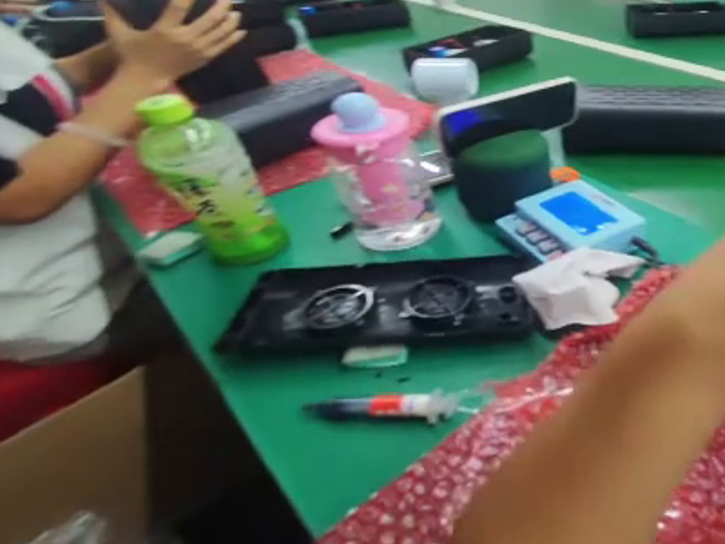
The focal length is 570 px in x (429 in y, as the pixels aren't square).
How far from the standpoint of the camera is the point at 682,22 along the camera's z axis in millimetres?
925

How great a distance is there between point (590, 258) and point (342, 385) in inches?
8.23

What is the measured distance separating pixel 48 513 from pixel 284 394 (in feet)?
1.37

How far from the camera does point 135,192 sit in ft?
2.64

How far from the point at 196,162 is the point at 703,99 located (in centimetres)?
52.9

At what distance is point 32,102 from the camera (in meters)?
0.79

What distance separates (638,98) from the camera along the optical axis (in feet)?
1.90

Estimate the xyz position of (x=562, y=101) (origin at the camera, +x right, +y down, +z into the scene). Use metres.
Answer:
(0.175, -0.207, 0.513)

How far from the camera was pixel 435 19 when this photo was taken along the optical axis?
1215 mm

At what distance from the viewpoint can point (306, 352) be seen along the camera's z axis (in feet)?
1.69

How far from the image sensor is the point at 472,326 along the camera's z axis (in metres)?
0.49

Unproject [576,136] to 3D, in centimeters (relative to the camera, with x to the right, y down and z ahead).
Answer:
(24.1, -20.4, 65.6)

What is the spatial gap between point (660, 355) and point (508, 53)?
0.91 metres

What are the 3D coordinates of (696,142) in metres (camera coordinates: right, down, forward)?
(0.410, -0.199, 0.646)

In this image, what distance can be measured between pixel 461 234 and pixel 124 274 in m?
0.49

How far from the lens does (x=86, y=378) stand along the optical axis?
3.278 feet

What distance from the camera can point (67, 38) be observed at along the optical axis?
128.0cm
